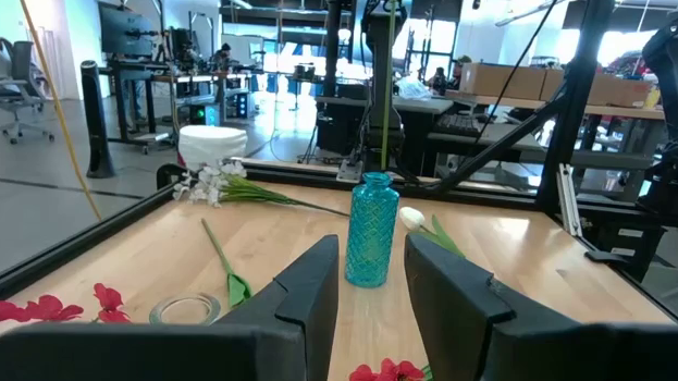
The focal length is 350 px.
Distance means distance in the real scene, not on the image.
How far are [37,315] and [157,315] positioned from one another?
0.363 feet

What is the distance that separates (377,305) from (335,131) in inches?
44.81

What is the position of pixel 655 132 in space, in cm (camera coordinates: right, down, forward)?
(248.6, -45.7, 274.3)

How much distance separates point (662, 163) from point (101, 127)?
364.1 cm

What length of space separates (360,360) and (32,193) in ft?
10.868

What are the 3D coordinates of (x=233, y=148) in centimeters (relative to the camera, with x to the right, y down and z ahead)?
(-72.8, -28.9, 243.7)

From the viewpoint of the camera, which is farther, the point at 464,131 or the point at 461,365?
the point at 464,131

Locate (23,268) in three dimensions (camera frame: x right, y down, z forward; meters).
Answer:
(-0.348, 0.086, 0.384)

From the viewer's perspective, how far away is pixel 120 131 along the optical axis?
12.962ft

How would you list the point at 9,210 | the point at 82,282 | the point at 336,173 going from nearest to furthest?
the point at 82,282 < the point at 336,173 < the point at 9,210

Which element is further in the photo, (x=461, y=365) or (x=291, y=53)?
(x=291, y=53)

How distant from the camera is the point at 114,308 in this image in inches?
10.09

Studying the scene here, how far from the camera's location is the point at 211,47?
4373 millimetres

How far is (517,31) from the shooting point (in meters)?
3.963

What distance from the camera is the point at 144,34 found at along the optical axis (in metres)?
4.018

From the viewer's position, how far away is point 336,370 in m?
0.295

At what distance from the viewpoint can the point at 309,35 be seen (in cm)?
410.8

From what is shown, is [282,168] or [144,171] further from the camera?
[144,171]

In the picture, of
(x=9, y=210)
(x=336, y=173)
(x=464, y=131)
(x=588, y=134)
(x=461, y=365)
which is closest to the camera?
(x=461, y=365)

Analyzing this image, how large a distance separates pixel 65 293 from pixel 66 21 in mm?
5358

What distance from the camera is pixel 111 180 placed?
300.8cm

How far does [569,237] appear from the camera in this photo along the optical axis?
2.065 ft

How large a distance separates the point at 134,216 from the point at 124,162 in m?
3.462
